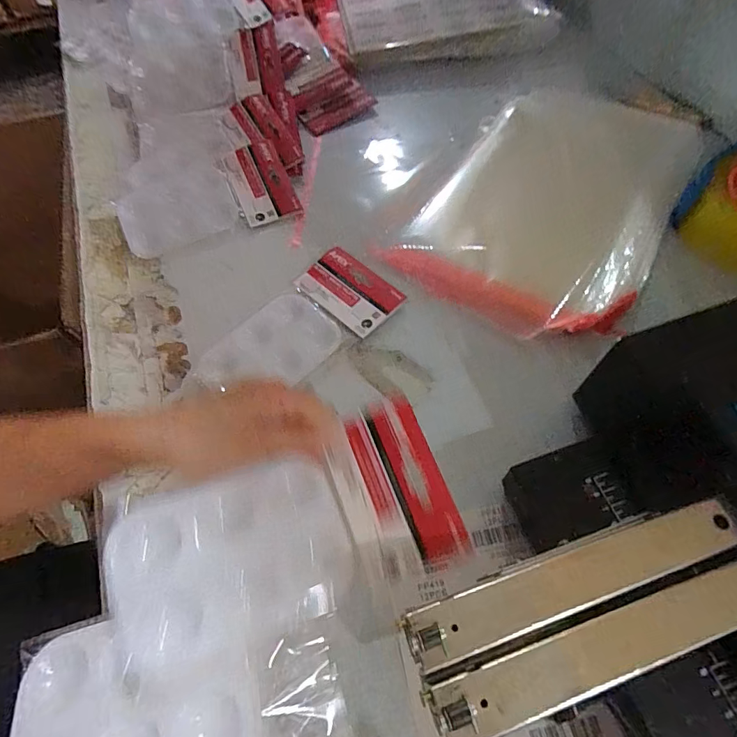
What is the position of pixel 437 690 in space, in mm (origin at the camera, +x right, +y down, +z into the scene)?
(30, 142, 190)

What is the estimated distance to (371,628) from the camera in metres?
0.298

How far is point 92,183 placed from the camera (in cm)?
54.0

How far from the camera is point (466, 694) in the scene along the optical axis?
0.618 feet

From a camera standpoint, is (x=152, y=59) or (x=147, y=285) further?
(x=152, y=59)

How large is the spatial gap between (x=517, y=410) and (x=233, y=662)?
272 millimetres

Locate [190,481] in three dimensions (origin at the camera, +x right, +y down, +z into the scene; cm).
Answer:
(-10.4, 6.6, 25.2)

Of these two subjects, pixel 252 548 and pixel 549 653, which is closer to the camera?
pixel 549 653

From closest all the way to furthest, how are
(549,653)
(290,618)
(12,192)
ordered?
1. (549,653)
2. (290,618)
3. (12,192)

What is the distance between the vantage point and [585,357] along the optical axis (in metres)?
0.376

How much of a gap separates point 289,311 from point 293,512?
0.727 ft

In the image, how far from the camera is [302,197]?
1.667 ft

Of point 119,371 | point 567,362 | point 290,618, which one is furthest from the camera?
point 119,371

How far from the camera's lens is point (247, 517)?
9.88 inches

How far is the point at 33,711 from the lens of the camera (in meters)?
0.225

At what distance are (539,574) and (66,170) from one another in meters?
0.716

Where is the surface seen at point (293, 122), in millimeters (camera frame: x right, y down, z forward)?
(-96, -312, 555)

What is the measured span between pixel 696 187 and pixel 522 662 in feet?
1.577

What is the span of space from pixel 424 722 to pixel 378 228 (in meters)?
0.434

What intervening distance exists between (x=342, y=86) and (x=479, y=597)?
0.619m

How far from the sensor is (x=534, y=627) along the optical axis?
203 millimetres

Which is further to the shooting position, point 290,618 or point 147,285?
point 147,285

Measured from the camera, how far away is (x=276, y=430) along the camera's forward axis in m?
0.268
